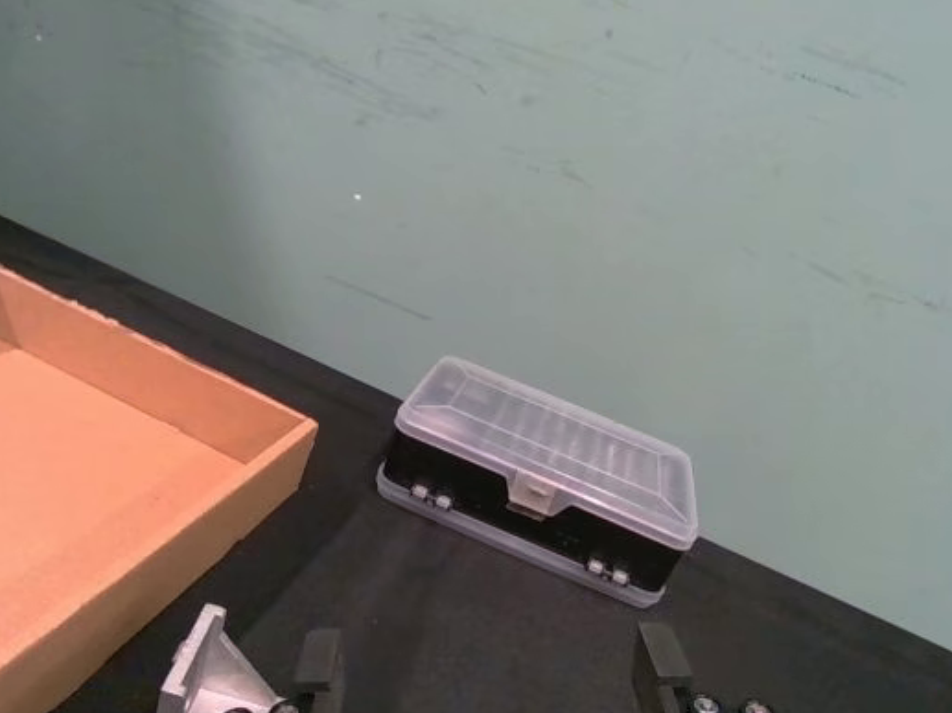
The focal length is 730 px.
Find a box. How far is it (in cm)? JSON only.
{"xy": [577, 494], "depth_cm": 34.3}
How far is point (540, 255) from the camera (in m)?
0.670
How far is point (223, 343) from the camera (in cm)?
45.3
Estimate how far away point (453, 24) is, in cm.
62.7
